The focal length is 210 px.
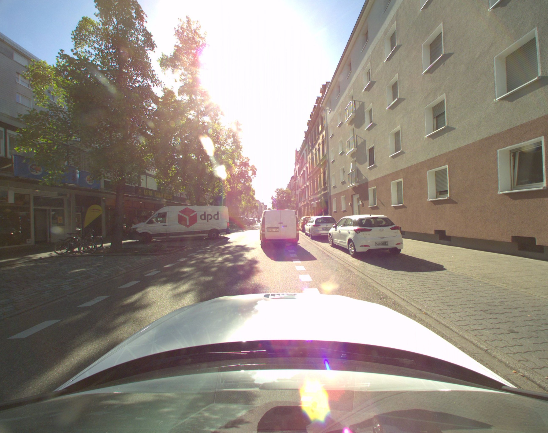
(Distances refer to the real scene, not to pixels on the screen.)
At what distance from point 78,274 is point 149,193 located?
1594cm

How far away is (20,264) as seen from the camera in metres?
7.64

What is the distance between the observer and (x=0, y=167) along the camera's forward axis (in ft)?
35.2

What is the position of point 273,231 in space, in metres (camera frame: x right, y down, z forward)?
(-0.21, 0.75, 9.56)

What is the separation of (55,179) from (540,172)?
20.0 metres

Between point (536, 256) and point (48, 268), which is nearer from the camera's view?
point (536, 256)

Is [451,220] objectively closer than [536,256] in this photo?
No

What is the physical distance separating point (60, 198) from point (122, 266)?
476 inches

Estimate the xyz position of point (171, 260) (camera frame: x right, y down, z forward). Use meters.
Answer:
(-4.14, 1.75, 8.02)

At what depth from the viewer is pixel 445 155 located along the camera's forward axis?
324 inches

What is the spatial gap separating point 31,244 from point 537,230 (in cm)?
2232

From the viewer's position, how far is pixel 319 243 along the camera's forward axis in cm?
1132

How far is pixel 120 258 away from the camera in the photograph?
8495 millimetres

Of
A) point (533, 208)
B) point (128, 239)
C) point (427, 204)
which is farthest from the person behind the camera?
point (128, 239)

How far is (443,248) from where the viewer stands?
7.77m

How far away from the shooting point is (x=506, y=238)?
20.3ft

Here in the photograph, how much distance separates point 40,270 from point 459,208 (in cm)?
1480

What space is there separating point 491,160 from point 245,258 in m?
8.68

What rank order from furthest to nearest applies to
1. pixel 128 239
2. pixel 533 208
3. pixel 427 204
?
pixel 128 239 → pixel 427 204 → pixel 533 208

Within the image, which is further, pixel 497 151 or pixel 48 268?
pixel 48 268

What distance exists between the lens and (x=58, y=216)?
47.0ft

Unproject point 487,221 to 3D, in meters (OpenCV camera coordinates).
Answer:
(6.85, 0.19, 6.70)

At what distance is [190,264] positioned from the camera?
6995 millimetres
